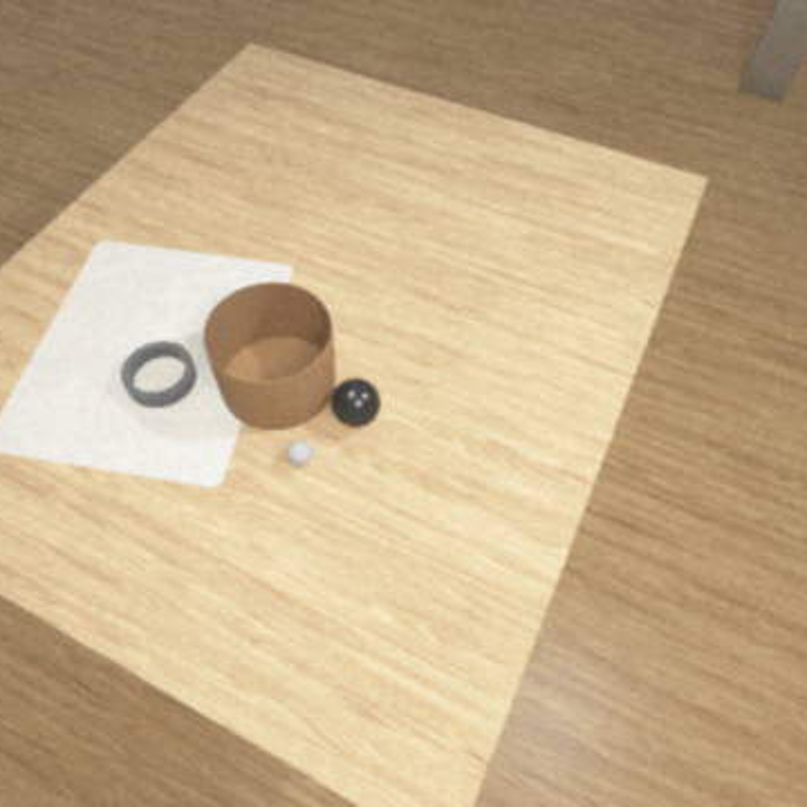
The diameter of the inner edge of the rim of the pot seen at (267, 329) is 16.1 cm.
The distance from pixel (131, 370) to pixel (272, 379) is 19.5 cm.
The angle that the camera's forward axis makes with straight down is 34°.
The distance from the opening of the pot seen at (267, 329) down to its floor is 11.3 cm.
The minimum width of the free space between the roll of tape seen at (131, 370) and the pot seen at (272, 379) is 3.5 cm.
